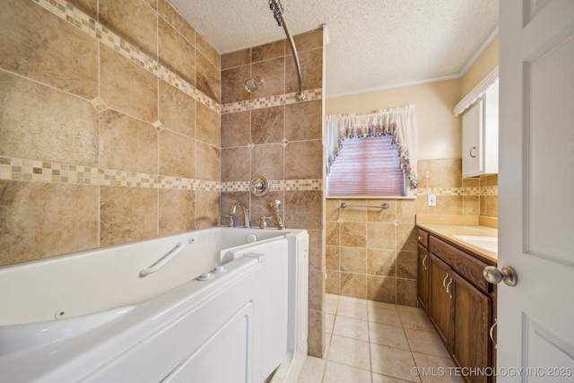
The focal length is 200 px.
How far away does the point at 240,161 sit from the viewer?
5.64ft

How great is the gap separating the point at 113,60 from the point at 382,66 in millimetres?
2070

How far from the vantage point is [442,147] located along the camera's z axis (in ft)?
6.69

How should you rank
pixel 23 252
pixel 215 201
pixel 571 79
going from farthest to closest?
pixel 215 201
pixel 23 252
pixel 571 79

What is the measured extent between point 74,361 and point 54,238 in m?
0.90

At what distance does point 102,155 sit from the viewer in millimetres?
992

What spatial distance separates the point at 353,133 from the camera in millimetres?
2258

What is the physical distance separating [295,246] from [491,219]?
1786 millimetres

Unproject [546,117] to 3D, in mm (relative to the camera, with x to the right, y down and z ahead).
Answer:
(657, -186, 512)

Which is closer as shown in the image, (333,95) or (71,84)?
(71,84)

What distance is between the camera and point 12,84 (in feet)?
2.42

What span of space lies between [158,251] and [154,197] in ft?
1.08

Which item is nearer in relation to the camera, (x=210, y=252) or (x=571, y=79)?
(x=571, y=79)

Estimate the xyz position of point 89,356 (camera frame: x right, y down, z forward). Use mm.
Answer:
(-271, 226, 277)

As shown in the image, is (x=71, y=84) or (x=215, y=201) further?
(x=215, y=201)

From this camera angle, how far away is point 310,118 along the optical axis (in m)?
1.51

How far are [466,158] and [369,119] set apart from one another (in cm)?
96

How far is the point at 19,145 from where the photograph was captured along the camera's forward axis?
0.76 meters

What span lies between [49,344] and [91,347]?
0.09 m

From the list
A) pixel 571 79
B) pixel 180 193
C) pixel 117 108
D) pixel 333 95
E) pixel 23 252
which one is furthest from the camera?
pixel 333 95

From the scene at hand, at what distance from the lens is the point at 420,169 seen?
210 cm

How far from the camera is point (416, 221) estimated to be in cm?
206

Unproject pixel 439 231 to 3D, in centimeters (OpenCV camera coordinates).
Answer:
(117, 31, 155)
